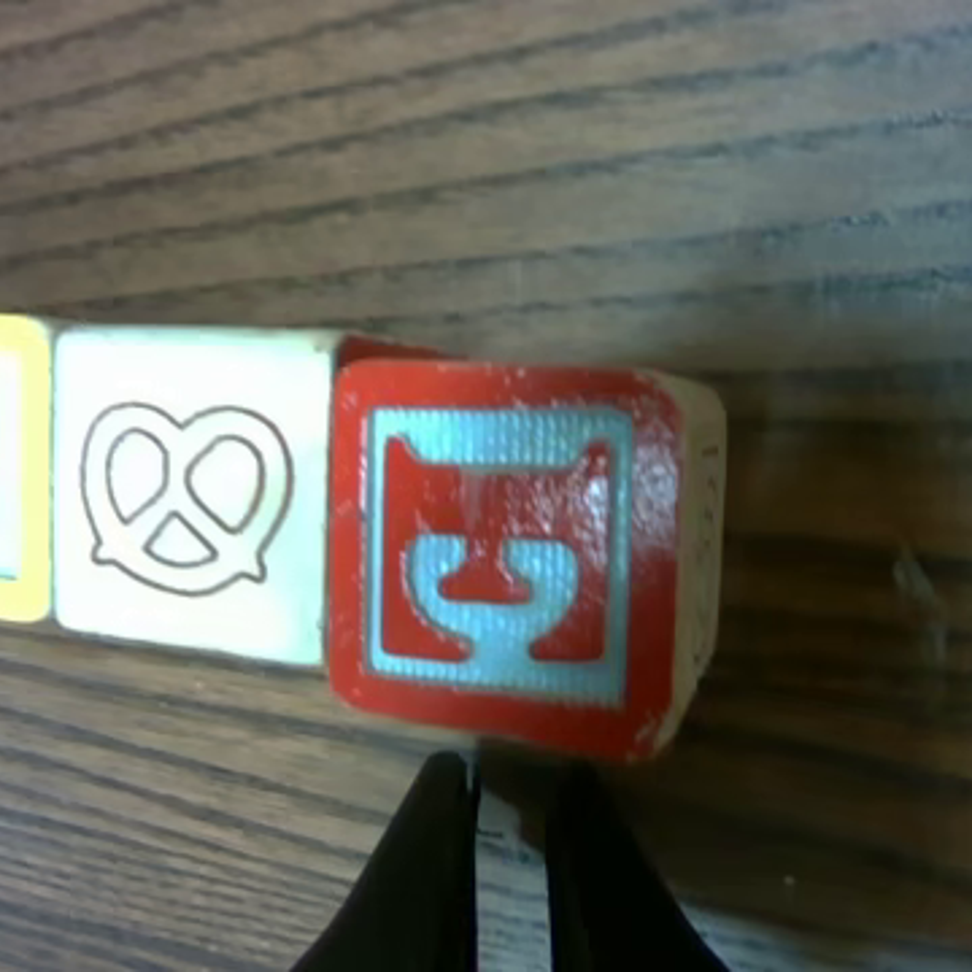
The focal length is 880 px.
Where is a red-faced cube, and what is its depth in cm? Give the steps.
Position in the image: (525, 476)
Opposite edges: (514, 735), (532, 369)
Span in pixels = √((532 − 514)² + (735 − 369)²) = 366 px
Physical span ≈ 2.9 cm
Depth = focal length × physical span ÷ span in pixels = 880 × 2.9 ÷ 366 = 7.0 cm
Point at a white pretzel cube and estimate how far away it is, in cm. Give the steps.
Position in the image: (187, 403)
Opposite edges: (176, 647), (221, 332)
Span in pixels = √((221 − 176)² + (647 − 332)²) = 318 px
Physical span ≈ 2.9 cm
Depth = focal length × physical span ÷ span in pixels = 880 × 2.9 ÷ 318 = 8.0 cm
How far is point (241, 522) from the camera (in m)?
0.077
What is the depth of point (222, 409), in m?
0.077
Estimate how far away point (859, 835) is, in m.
0.091
